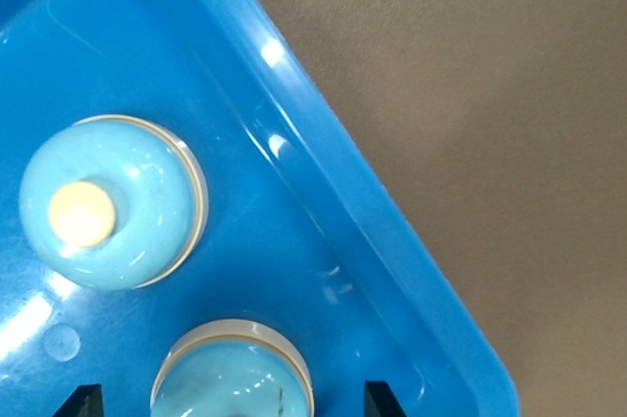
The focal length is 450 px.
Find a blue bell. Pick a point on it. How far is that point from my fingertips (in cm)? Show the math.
Where the fingertips would meet: pixel (233, 391), depth: about 16.4 cm
Blue bell: pixel (232, 414), depth: about 14.7 cm
Ahead = object depth - fingertip depth = 14.7 - 16.4 = -1.7 cm
Right of the fingertips: about 0.1 cm
Down from the fingertips: about 0.2 cm
Straight-line distance = sqrt(ahead^2 + right^2 + down^2) = sqrt((-1.7)^2 + 0.1^2 + 0.2^2) = 1.7 cm
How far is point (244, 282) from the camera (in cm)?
17.8
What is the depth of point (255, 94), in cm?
14.7
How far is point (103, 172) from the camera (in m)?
0.137
